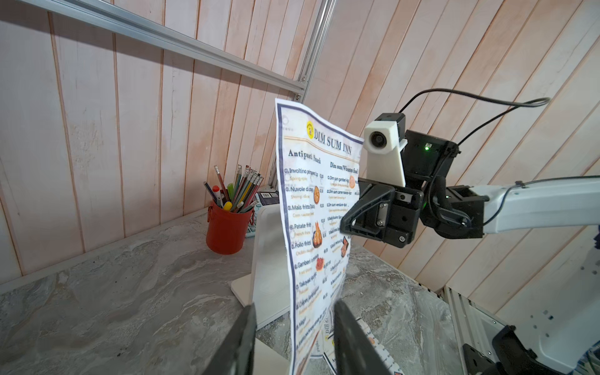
jaw tips to the red pencil cup @ (225, 232) forward along the tool axis (cm)	31.8
the red pencil cup @ (225, 232) left or right of hand	left
